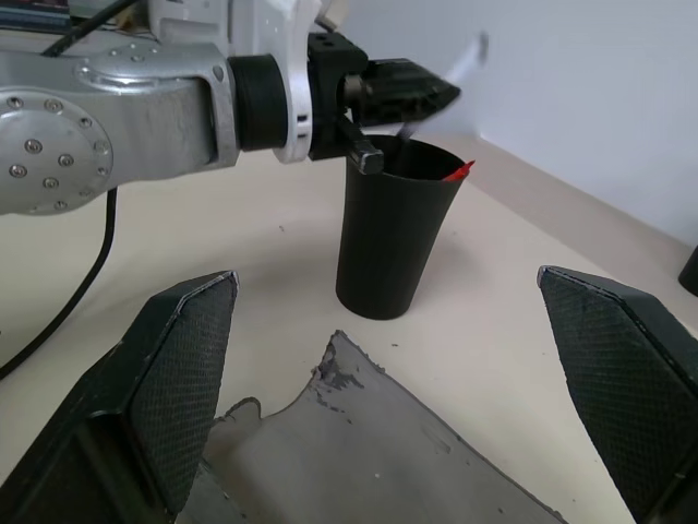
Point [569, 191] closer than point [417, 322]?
No.
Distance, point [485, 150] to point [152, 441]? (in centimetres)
distance from point [485, 150] to point [152, 441] is roughly 76.6 cm
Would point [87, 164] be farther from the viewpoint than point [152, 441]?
Yes.
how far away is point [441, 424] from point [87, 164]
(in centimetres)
The distance from point [87, 164] to point [441, 424] is 21.6 cm.
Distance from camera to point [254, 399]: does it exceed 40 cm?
No.
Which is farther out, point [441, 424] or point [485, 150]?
Given point [441, 424] and point [485, 150], the farther one from the lens is point [485, 150].
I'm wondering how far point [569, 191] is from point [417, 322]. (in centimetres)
Point [417, 322] and point [569, 191] sit about 44.6 cm from each other.
